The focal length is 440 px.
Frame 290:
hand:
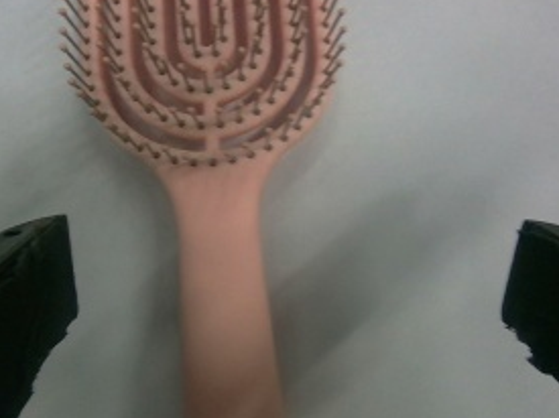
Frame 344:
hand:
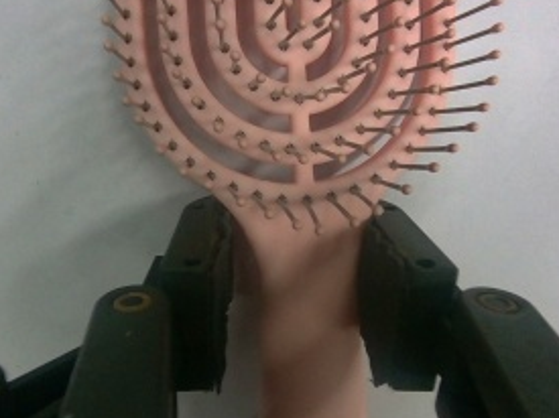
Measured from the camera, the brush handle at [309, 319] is 84 mm away.
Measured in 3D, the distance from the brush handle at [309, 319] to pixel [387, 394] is 54 mm.
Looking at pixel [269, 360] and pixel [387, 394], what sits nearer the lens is pixel [269, 360].
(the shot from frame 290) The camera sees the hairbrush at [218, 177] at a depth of 110 mm.
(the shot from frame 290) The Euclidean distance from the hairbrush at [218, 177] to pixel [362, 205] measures 48 mm.
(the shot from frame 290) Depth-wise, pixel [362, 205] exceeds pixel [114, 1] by 20 mm.
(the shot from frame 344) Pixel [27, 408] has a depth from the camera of 59 mm.
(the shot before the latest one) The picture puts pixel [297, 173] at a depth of 134 mm.
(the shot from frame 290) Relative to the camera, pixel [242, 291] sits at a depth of 107 mm.
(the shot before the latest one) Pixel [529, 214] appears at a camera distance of 140 mm.
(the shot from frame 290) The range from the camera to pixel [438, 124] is 138 mm.
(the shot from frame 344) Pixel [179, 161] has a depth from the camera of 78 mm.
